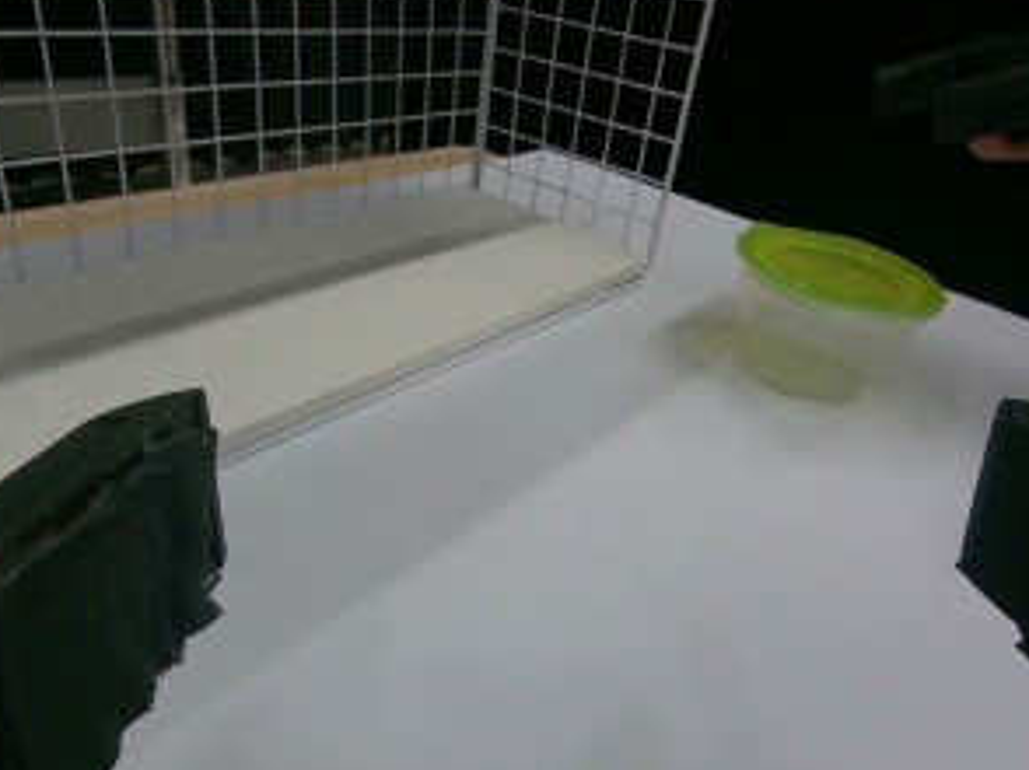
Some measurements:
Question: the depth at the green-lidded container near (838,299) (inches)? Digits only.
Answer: 13.7

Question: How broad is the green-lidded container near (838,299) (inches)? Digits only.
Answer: 3.1

